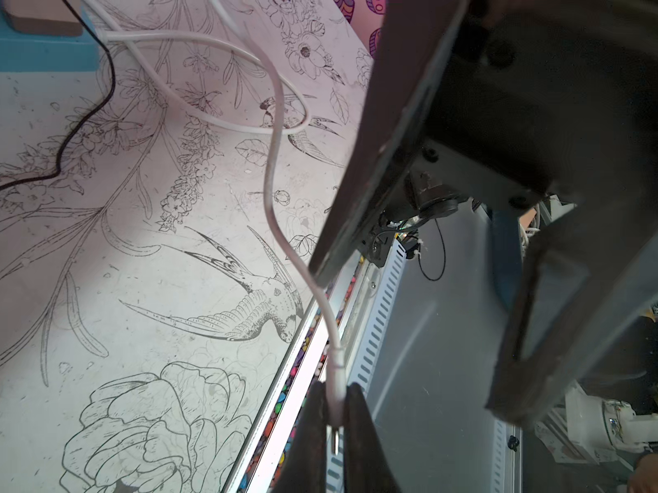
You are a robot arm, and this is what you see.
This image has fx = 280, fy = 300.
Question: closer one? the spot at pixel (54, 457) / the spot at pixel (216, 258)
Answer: The spot at pixel (54, 457)

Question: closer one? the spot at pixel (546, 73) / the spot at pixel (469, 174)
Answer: The spot at pixel (546, 73)

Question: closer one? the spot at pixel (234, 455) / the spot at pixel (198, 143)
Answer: The spot at pixel (234, 455)

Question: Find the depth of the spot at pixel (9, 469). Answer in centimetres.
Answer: Approximately 18.0 centimeters

